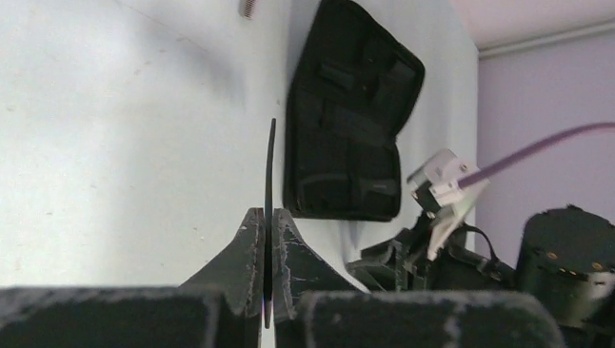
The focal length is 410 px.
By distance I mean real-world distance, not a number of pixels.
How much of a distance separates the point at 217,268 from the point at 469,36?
936mm

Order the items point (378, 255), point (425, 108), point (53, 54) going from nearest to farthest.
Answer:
1. point (53, 54)
2. point (378, 255)
3. point (425, 108)

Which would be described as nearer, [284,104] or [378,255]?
[284,104]

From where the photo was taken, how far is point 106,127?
0.24m

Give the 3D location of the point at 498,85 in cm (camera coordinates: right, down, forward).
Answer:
(42.2, -19.9, 94.2)

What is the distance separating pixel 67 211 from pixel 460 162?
271 mm

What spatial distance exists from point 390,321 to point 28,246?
22.6 centimetres

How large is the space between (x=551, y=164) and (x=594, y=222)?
2.102ft

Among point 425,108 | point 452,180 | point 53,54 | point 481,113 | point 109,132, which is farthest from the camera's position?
point 481,113

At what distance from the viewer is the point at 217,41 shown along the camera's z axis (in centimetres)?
31.3

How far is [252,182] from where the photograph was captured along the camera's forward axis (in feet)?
1.11

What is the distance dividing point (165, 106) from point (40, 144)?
85mm

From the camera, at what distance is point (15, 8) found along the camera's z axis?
19.9 cm

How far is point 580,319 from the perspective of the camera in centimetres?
26.7

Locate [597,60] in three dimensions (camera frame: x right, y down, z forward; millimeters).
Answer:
(567, -224, 843)

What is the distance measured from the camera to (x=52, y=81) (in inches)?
8.37

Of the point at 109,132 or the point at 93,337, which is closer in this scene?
the point at 93,337

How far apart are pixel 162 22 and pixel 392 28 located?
0.39 m

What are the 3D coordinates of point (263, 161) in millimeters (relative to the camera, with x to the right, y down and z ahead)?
(-39, -11, 352)

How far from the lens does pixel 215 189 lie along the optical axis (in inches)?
12.03

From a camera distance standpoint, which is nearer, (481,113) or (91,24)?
(91,24)

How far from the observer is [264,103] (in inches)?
13.93

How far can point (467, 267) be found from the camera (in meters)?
0.34
